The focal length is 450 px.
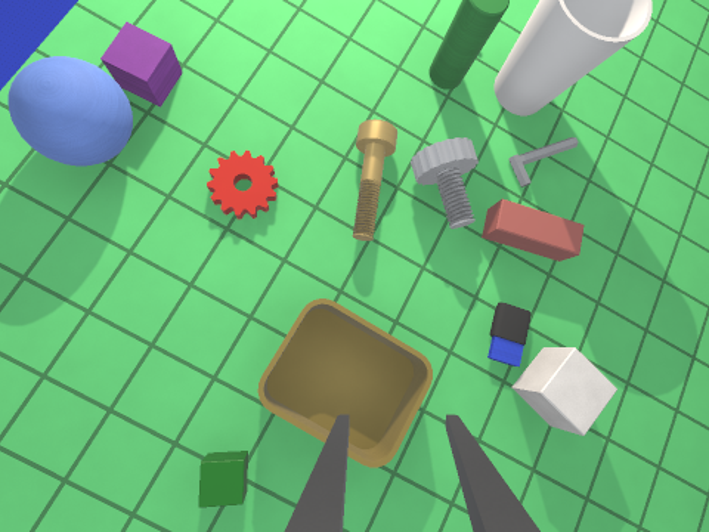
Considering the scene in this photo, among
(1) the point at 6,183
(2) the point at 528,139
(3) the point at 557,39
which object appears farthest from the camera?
(2) the point at 528,139

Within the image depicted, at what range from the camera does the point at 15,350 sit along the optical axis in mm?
296

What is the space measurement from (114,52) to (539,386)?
0.367 m

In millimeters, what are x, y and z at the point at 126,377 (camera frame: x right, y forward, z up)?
(-151, 302, -74)

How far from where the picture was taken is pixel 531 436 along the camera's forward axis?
33.0 cm

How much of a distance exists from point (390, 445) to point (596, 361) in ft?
0.605

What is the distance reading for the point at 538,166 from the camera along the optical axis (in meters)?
0.372

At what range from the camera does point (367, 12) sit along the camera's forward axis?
37.7cm

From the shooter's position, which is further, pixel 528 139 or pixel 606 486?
pixel 528 139

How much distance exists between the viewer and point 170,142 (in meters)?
0.334

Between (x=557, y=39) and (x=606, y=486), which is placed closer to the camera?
(x=557, y=39)

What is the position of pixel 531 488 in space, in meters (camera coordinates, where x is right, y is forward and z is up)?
(0.130, 0.323, -0.164)

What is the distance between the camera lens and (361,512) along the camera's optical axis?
1.001 ft

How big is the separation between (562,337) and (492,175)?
0.142 metres

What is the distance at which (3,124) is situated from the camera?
0.321 metres

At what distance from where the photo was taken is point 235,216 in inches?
13.02

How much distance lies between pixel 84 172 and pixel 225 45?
143mm
